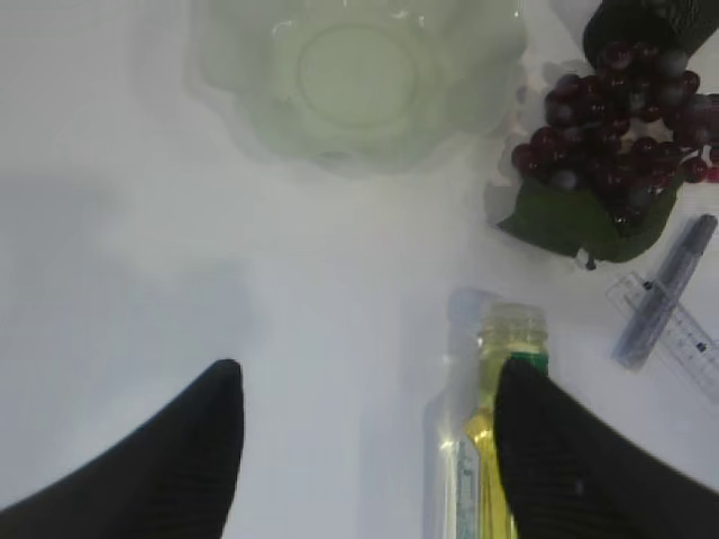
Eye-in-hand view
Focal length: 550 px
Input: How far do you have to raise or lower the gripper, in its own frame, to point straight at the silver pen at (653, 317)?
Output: Down 10.6 centimeters
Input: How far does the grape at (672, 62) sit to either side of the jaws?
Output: Right 20.5 centimeters
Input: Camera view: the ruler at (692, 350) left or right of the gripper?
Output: Right
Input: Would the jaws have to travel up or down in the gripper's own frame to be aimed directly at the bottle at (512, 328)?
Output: Down
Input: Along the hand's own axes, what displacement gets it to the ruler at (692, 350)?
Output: Right 22.2 centimeters, down 12.6 centimeters, forward 22.9 centimeters
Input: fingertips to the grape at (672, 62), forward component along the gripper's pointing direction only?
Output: 29.4 centimeters
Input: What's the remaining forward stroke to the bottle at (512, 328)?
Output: 18.7 centimeters
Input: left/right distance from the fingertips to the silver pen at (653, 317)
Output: Right 19.7 centimeters
